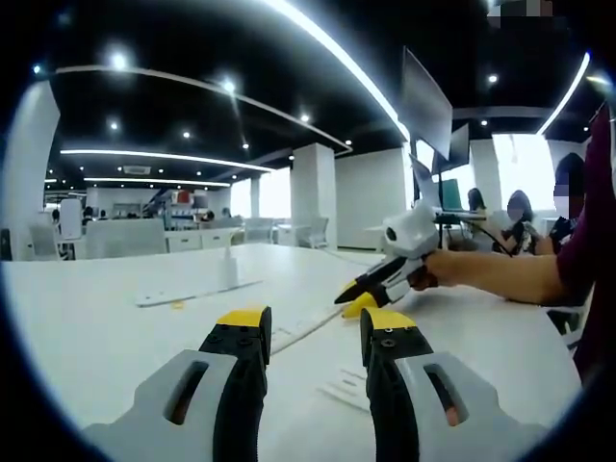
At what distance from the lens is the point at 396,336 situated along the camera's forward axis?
3.00 inches

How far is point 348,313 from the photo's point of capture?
10.54 inches

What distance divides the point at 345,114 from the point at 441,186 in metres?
2.681

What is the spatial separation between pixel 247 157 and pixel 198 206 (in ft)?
6.805

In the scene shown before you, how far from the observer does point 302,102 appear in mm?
2995

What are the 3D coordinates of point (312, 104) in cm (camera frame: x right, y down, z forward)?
(-2.5, -208.1, 308.1)

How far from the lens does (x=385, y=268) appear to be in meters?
0.322

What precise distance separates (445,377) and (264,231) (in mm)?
2935

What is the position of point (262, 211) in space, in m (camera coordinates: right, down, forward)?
(-1.544, -0.430, 6.006)

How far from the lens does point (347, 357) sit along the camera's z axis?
20.1 centimetres

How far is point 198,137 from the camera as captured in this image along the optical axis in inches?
140.21

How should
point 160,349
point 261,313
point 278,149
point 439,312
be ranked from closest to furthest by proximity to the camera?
point 261,313 → point 160,349 → point 439,312 → point 278,149

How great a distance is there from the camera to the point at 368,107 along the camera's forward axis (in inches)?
124.55

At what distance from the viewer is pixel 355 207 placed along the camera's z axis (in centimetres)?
506.6

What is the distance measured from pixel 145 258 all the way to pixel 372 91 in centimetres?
307.4

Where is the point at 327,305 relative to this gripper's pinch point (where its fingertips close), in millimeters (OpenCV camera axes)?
(27, 89, 214)

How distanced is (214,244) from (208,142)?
113.95 inches

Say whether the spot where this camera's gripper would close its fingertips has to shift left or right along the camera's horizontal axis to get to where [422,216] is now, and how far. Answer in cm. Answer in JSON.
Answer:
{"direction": "right", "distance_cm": 15.9}

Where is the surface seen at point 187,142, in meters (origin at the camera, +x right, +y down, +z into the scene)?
(-2.834, -1.851, 3.672)

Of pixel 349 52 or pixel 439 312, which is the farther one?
pixel 349 52

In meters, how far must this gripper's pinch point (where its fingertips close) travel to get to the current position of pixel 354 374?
0.120

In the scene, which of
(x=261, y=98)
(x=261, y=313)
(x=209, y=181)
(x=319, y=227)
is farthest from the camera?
(x=209, y=181)

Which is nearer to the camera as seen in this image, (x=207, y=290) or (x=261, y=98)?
(x=207, y=290)

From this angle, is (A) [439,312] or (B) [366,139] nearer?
(A) [439,312]

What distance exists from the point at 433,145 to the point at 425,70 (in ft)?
1.265

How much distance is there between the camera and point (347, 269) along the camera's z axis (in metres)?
0.570

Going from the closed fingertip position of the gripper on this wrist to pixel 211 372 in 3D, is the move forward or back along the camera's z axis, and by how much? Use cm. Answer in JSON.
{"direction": "back", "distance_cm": 7.3}
